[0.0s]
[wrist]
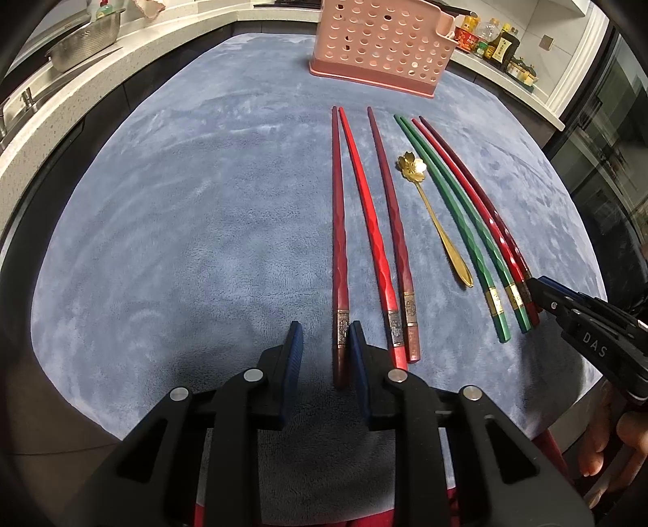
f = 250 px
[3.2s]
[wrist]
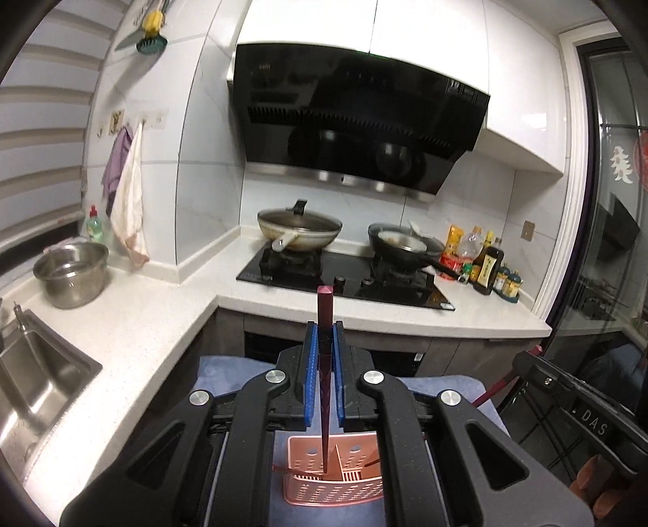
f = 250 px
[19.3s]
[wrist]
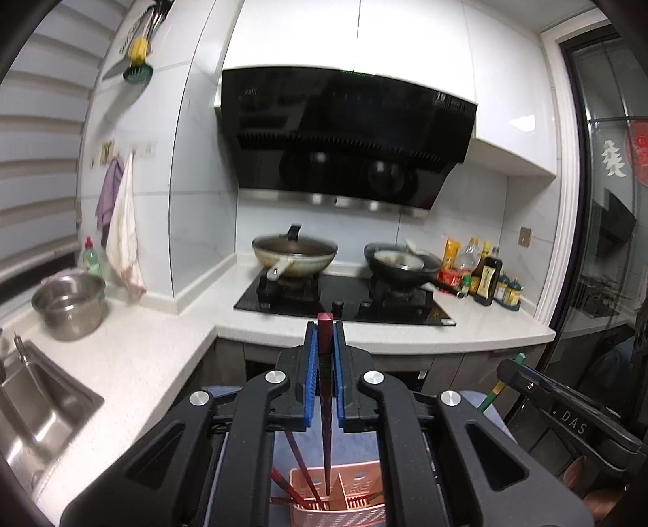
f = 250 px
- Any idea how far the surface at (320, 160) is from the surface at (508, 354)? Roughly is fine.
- About 1074 mm.
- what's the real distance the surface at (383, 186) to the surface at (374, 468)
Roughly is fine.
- About 993 mm.
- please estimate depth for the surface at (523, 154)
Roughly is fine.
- About 685 mm.
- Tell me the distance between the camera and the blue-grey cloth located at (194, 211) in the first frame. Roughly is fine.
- About 142 mm.
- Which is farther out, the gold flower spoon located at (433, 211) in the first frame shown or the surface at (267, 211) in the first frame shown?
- The gold flower spoon located at (433, 211) in the first frame shown.
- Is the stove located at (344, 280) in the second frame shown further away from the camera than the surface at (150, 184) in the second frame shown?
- Yes.
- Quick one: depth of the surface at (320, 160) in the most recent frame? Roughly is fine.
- About 939 mm.
